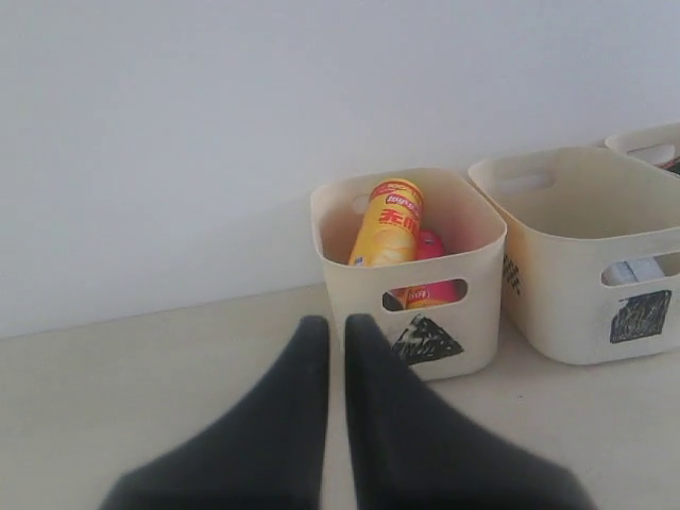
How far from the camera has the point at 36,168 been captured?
24.54 inches

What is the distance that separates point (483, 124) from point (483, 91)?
42 mm

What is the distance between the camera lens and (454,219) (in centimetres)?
65.6

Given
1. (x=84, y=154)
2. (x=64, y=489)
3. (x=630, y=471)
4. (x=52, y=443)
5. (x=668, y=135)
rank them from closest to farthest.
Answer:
(x=630, y=471) → (x=64, y=489) → (x=52, y=443) → (x=84, y=154) → (x=668, y=135)

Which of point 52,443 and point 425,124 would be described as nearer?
point 52,443

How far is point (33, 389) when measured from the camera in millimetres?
588

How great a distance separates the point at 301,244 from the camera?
0.712m

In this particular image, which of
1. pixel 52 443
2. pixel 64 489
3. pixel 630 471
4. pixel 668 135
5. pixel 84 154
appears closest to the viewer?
pixel 630 471

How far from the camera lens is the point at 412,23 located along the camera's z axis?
598 millimetres

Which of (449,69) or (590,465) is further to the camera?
(449,69)

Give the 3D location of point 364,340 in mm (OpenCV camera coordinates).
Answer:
(5, 21, 99)

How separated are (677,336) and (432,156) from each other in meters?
0.332

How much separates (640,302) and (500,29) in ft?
1.114

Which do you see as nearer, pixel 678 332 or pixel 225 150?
pixel 678 332

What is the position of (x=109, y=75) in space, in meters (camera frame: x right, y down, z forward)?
(-0.253, -0.172, 0.586)

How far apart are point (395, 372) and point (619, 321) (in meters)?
0.471

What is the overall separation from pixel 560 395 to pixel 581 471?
81 millimetres

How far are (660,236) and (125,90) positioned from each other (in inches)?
21.87

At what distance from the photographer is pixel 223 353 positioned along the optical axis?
0.607 metres

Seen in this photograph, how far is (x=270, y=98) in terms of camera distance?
618 millimetres

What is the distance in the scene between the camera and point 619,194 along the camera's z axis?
2.041 ft

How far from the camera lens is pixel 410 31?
60.2 cm

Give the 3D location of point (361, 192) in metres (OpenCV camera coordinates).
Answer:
(0.031, -0.050, 0.678)
